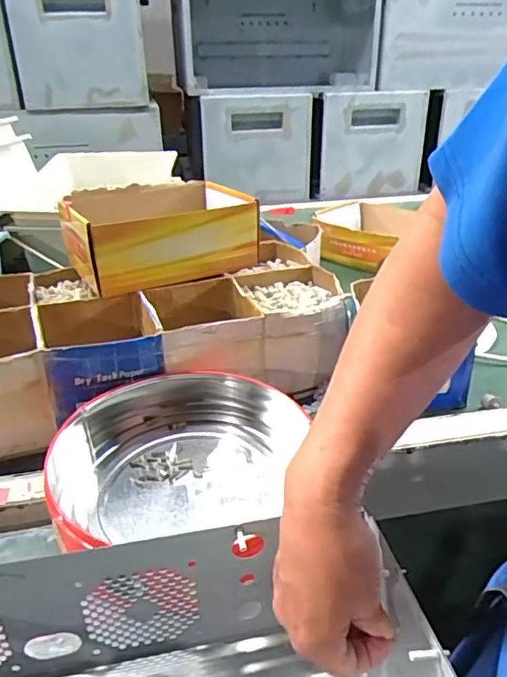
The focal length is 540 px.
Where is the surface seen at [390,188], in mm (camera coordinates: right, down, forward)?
(415, -454, 1640)

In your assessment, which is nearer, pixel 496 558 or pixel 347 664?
pixel 347 664

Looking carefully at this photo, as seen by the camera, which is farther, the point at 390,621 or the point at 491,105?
the point at 390,621

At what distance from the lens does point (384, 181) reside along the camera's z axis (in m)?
1.627

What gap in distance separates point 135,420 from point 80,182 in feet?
2.646

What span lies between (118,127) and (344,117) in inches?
24.79

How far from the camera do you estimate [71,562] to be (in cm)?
33.0

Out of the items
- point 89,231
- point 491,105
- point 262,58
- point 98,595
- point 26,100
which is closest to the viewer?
point 491,105

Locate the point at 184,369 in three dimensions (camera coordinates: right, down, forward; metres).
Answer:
(-0.078, 0.035, 0.612)

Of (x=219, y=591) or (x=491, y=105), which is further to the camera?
(x=219, y=591)

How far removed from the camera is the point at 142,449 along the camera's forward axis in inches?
22.70

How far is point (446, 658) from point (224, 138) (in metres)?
1.450

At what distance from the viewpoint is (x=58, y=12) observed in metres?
1.341

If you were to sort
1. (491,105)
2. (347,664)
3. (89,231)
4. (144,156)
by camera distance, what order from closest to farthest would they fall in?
(491,105) < (347,664) < (89,231) < (144,156)

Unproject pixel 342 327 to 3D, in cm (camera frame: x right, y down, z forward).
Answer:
(10.9, -1.4, 66.7)

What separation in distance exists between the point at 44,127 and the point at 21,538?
122.1 cm

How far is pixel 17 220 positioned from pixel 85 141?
562 mm

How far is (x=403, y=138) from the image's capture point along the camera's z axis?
5.175 ft

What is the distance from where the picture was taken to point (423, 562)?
1373mm

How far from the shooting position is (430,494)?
0.612m

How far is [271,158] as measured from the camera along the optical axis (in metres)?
1.556

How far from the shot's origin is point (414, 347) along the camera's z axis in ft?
0.969

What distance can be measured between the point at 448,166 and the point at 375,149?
139.3 cm
